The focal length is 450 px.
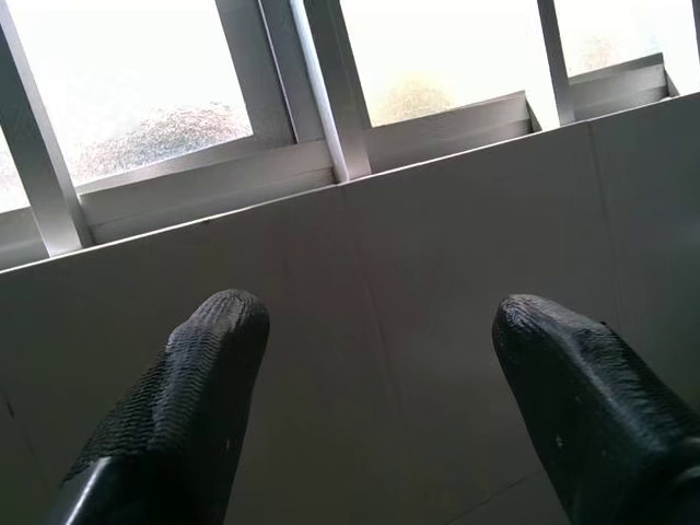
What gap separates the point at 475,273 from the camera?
0.296 metres

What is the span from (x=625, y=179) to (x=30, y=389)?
402mm

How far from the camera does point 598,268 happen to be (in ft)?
1.087

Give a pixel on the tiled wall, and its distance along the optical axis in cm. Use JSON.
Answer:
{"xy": [438, 242], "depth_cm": 28.5}

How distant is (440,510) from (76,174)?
34.5cm

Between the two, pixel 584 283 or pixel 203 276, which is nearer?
pixel 203 276

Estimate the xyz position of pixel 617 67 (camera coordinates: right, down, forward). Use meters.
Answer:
(0.268, -0.198, 0.450)

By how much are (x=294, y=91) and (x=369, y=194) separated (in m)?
0.128

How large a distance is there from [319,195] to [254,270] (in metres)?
0.057

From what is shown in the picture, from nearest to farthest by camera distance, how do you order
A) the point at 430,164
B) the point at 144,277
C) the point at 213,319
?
the point at 213,319 < the point at 144,277 < the point at 430,164

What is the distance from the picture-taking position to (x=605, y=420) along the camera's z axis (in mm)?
63

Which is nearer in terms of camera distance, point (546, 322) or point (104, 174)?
point (546, 322)

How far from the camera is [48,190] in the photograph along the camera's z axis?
26.8 cm

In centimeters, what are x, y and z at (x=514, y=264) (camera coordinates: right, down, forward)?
(11.0, 0.2, 30.6)

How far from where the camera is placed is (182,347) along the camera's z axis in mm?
71

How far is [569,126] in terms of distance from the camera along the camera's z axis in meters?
0.314

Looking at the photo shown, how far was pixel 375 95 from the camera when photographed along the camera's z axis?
1.240 feet

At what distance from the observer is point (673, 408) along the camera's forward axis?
5.9 centimetres
